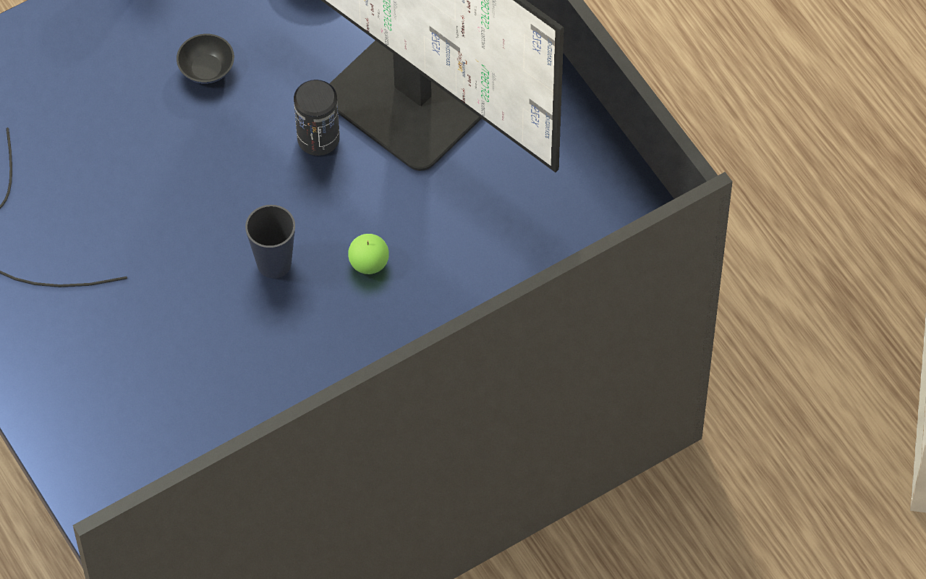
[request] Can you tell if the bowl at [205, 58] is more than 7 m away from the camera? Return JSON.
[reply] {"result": false}
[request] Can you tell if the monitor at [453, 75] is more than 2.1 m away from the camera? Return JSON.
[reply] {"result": true}
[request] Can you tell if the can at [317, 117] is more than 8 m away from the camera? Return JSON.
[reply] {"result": false}
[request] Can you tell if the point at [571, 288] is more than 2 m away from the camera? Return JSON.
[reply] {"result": true}
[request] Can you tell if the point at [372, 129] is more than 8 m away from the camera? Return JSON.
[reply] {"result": false}
